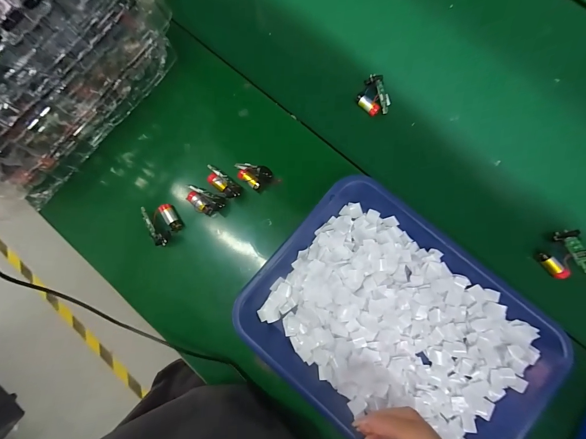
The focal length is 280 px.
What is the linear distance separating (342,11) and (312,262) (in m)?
0.487

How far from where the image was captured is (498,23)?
19.54 inches

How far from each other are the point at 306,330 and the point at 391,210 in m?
0.186

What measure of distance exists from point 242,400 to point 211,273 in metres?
0.537

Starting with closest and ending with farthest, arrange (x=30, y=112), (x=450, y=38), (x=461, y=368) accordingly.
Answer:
1. (x=30, y=112)
2. (x=461, y=368)
3. (x=450, y=38)

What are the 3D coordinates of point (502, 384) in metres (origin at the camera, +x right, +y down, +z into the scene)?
(0.252, 0.198, 0.336)

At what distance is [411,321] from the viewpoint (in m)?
0.345

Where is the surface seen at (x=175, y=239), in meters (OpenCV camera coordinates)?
(-0.318, 0.054, 0.757)

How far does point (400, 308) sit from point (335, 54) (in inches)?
19.64

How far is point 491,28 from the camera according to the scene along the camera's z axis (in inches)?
19.95

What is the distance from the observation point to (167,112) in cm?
55.5

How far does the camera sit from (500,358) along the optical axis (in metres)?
0.342

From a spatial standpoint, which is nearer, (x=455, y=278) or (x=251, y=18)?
(x=455, y=278)

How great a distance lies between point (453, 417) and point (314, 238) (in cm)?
27.2

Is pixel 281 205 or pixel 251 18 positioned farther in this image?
pixel 281 205

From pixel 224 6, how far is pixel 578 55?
59.6 cm

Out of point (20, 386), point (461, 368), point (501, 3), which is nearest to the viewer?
point (461, 368)

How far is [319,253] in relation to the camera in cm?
35.8

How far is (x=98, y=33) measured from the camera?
313mm

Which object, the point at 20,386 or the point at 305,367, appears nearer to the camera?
the point at 305,367

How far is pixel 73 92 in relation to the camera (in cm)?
33.6

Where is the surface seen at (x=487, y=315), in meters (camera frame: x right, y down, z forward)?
(0.240, 0.118, 0.346)

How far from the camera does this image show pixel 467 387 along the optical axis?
1.128ft
